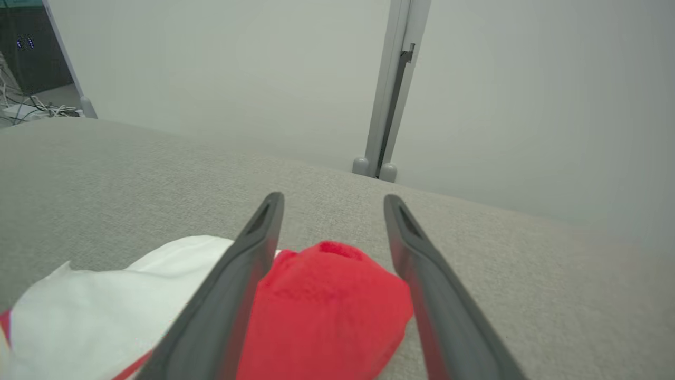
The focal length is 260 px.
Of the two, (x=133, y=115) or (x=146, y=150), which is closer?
(x=146, y=150)

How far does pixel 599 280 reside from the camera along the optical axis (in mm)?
243

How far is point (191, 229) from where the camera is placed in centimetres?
23.5

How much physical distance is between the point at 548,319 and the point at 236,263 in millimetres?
250

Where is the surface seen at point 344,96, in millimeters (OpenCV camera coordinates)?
(17, -203, 579)

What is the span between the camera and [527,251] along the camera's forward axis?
0.874 ft

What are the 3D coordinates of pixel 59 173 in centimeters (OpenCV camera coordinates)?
(-32.5, -1.6, 28.9)

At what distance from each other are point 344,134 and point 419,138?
0.577 feet

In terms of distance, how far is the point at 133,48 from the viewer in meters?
0.676

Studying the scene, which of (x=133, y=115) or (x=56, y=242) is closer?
(x=56, y=242)

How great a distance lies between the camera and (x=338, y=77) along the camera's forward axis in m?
0.560

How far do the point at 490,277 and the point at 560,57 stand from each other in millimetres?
438

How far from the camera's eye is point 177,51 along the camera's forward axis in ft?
2.094

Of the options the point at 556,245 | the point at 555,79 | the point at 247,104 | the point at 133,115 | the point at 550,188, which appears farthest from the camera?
the point at 133,115

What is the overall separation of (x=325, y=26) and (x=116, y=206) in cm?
47.4

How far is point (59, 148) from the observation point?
34.0cm

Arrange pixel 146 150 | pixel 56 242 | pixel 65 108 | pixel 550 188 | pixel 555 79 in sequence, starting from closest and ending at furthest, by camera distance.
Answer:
1. pixel 56 242
2. pixel 146 150
3. pixel 555 79
4. pixel 550 188
5. pixel 65 108

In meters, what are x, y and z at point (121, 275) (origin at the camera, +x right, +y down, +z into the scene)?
(-0.125, 0.052, 0.146)

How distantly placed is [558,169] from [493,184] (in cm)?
12.2

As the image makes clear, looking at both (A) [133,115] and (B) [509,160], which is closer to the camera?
(B) [509,160]

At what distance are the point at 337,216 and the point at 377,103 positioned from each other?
372 mm

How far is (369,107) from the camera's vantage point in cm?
57.6

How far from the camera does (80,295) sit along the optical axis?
12.8 cm
